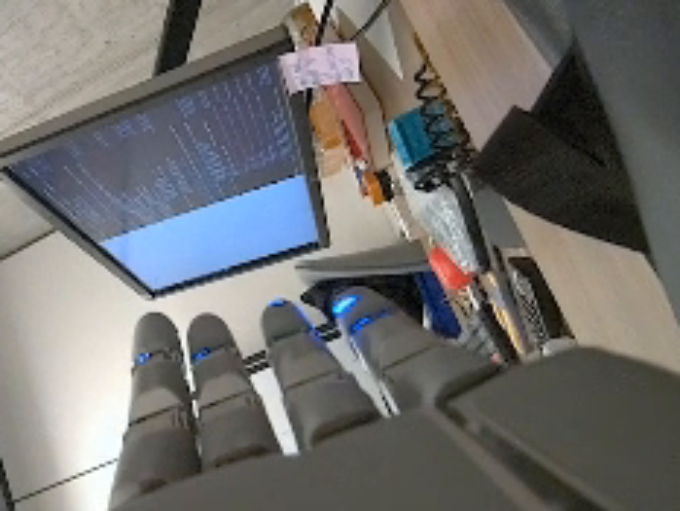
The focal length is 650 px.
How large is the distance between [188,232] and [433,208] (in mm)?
340

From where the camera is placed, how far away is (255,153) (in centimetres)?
84.9

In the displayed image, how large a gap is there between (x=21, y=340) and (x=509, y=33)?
2321 millimetres

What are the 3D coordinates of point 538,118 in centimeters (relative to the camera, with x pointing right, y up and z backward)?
(5.6, 3.9, -23.9)

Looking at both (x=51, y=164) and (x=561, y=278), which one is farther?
(x=51, y=164)

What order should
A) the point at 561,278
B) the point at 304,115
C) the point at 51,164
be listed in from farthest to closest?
the point at 304,115 > the point at 51,164 > the point at 561,278

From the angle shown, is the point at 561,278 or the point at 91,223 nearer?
the point at 561,278

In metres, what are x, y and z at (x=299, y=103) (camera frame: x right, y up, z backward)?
(-0.053, 0.161, -0.789)

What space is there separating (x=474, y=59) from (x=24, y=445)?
2.292 metres

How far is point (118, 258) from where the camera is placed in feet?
3.246

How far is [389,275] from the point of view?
163.1 centimetres

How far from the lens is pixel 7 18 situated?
1.314m

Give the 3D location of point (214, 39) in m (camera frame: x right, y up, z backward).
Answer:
(-0.346, 0.544, -1.798)

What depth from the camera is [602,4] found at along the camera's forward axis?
151 mm

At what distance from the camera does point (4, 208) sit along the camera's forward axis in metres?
2.029

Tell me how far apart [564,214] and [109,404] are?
2303mm

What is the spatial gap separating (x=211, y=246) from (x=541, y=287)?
19.99 inches

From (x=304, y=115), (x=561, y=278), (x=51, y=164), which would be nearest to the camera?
(x=561, y=278)

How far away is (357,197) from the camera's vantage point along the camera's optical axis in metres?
2.389

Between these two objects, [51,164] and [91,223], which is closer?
[51,164]

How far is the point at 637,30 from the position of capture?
145mm

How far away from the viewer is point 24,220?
2180 millimetres

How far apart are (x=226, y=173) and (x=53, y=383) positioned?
1781 mm
